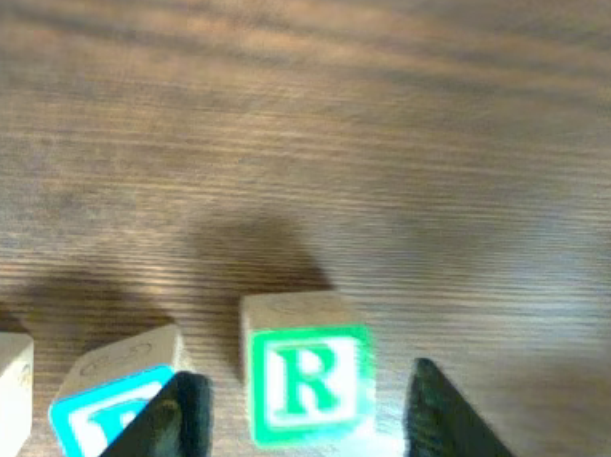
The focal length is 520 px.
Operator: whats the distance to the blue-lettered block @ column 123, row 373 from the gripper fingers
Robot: Looks like 5.0 cm.
